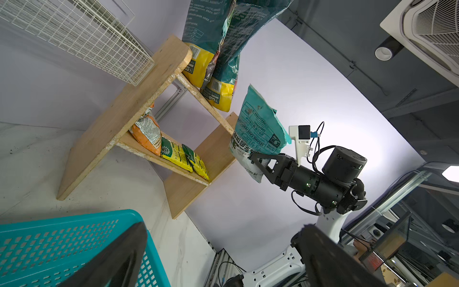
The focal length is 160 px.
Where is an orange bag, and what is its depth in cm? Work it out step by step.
Location: (145, 132)
Edges: (133, 135), (159, 129)
Apparent size = sqrt((159 - 133)^2 + (135 - 129)^2) = 27 px
Physical size ≈ 7.4 cm
Distance from the camera = focal length * physical size / apparent size = 160 * 7.4 / 27 = 43.9 cm
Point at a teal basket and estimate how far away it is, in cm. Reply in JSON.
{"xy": [46, 248], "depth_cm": 29.5}
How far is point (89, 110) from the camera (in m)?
0.58
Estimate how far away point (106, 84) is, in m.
0.56
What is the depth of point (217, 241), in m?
0.83
